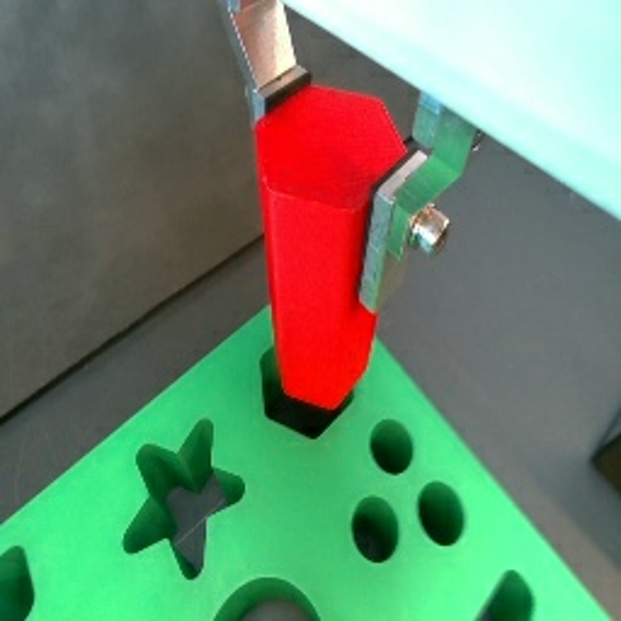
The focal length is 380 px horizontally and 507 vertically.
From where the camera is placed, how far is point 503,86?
0.229ft

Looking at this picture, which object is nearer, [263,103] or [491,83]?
[491,83]

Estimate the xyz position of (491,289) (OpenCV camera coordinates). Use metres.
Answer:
(0.148, -0.014, 0.298)

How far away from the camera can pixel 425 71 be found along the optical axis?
0.078 metres

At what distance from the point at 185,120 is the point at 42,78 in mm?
89

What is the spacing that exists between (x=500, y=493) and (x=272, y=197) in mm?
151

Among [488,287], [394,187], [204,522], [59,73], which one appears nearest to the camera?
[394,187]

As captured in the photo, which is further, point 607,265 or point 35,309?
point 607,265

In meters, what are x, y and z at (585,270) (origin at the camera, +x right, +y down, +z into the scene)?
(0.231, -0.026, 0.307)

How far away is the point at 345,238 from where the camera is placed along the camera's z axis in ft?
0.376

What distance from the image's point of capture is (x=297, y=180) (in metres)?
0.115

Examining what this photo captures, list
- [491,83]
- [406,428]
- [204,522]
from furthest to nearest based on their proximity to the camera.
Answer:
[204,522] > [406,428] > [491,83]

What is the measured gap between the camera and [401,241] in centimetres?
10.8

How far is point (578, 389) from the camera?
0.258m

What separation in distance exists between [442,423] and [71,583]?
18.0cm

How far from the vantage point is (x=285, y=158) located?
0.392 feet

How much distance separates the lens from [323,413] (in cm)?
24.5

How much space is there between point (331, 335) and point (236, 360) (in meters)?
0.087

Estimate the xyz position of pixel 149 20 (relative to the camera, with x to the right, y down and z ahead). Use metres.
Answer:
(-0.107, -0.153, 0.262)

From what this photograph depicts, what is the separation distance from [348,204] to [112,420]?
0.211m

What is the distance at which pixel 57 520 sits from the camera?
6.83 inches

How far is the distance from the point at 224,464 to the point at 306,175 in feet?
0.388
